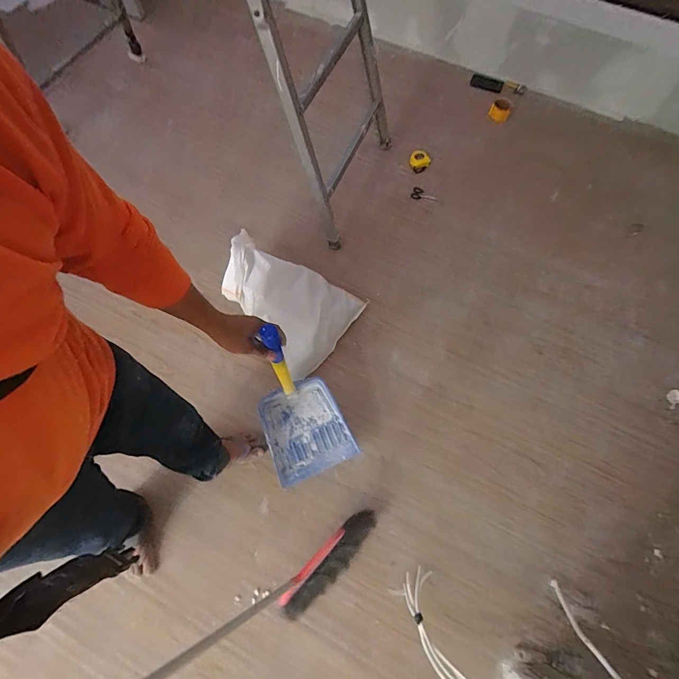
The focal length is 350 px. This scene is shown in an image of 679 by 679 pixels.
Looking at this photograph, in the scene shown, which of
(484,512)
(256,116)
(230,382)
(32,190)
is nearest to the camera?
(32,190)

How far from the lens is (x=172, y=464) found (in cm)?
97.2

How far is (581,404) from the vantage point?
1215 mm

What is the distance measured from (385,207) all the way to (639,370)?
44.42 inches

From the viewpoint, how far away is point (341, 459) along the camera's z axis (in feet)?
3.606

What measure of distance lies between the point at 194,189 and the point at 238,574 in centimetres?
146.3

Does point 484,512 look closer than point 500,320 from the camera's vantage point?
Yes

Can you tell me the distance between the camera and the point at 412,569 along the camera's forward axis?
1.056 meters

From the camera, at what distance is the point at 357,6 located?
1.063m

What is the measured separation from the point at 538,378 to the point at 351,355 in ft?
2.176

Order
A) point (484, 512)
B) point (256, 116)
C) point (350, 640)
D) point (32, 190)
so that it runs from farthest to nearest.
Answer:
point (256, 116)
point (484, 512)
point (350, 640)
point (32, 190)

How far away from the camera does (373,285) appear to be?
137.7cm

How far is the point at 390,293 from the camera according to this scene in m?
1.376

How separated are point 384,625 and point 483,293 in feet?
3.753

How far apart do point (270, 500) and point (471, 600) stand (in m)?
0.664

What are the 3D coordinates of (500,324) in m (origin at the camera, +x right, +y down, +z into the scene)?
(0.607, -0.057, 1.332)

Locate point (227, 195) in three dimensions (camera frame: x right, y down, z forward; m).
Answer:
(-0.483, -0.618, 1.521)

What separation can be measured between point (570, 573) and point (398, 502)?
538mm

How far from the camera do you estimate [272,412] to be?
1137 millimetres

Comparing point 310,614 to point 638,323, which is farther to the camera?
point 638,323

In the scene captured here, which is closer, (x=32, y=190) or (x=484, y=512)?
(x=32, y=190)

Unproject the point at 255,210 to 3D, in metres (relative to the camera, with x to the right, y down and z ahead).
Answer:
(-0.357, -0.544, 1.494)

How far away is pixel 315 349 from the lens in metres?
1.222
